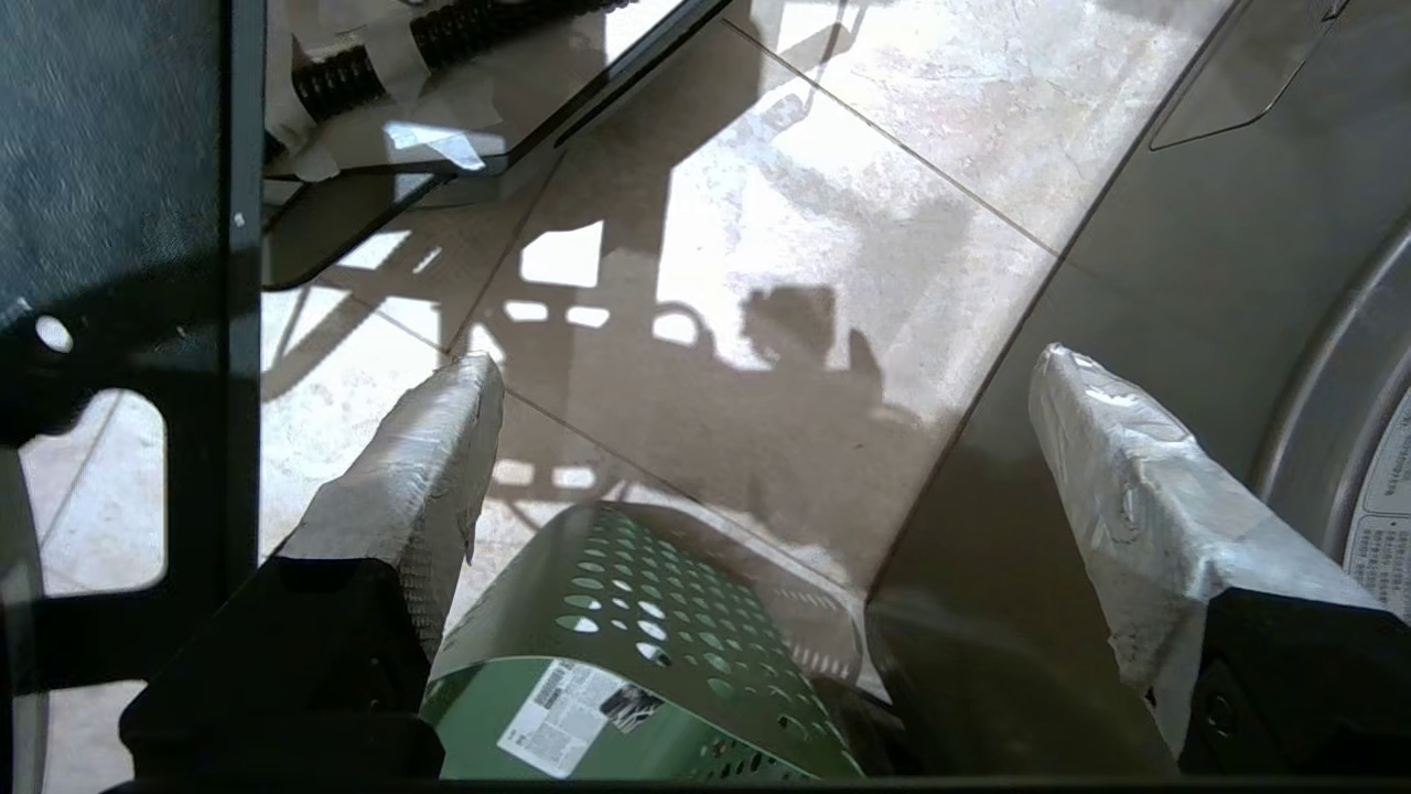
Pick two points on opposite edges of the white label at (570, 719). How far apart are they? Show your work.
Physical span ≈ 7.3 cm
Edge pixels: (530, 693), (595, 736)
Span in the image = √((595 - 530)² + (736 - 693)²) = 78 px
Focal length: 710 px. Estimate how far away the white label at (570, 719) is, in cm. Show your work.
Depth = focal length × physical span / span in the image = 710 × 7.3 / 78 = 66.4 cm
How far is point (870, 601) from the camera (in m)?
0.63
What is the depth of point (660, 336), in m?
0.61
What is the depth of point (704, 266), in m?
0.60
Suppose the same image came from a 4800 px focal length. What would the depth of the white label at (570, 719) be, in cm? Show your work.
Depth = focal length × physical span / span in the image = 4800 × 7.3 / 78 = 449.2 cm
